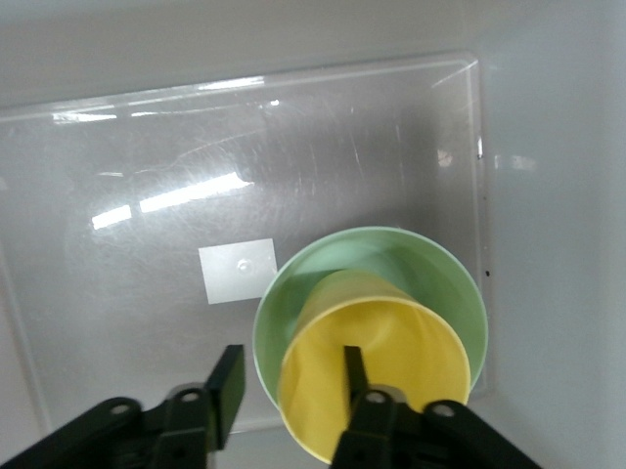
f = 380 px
distance between the spot at pixel (123,107) and the spot at pixel (161,19) (meters) = 0.052
distance between the spot at pixel (423,451) and the spot at pixel (364,145) (meters) = 0.164
distance between the spot at pixel (327,157) and the spot at pixel (439,381) (meters) = 0.133
farther item, the spot at pixel (462,369) vs the spot at pixel (327,157) = spot at pixel (327,157)
the spot at pixel (423,451)-to-spot at pixel (439,381) depth gap (meters) = 0.067
camera-to-spot at pixel (123,107) distance (meters) = 0.211
